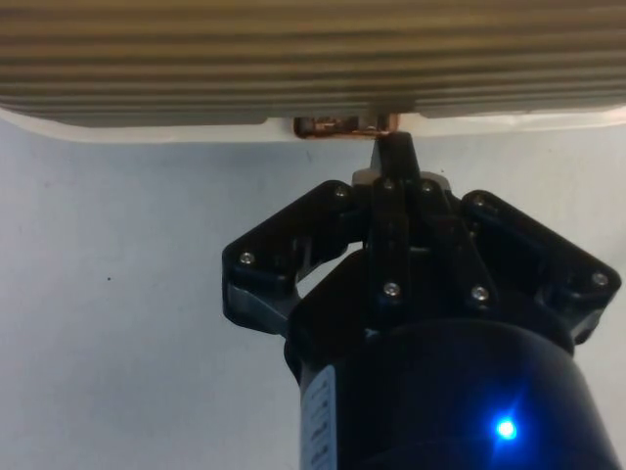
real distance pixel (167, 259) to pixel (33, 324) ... 4.8 in
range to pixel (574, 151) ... 15.7 in
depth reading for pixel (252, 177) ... 16.1 in
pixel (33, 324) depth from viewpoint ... 18.1 in
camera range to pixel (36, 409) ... 19.5 in
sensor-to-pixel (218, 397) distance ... 19.2 in
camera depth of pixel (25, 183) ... 16.2 in
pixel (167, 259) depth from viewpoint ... 17.1 in
